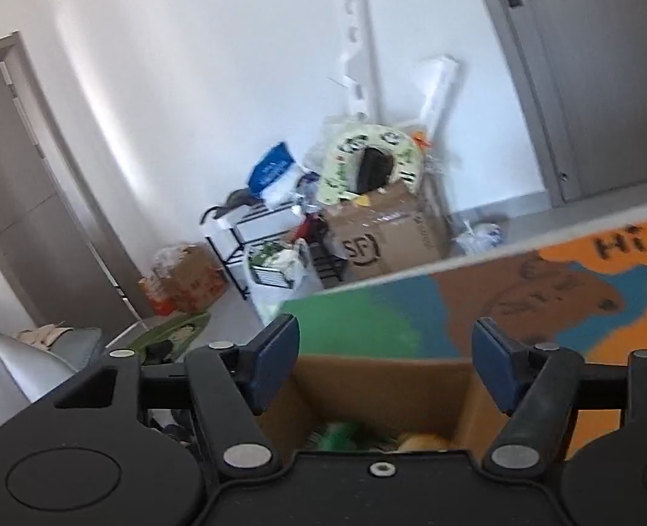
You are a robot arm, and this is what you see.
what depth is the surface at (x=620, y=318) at 32.0 cm
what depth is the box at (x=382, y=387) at 28.2 cm
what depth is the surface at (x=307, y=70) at 184.8 cm
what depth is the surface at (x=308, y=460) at 6.1 cm
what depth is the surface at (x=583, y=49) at 141.1 cm
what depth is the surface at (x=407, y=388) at 27.0 cm
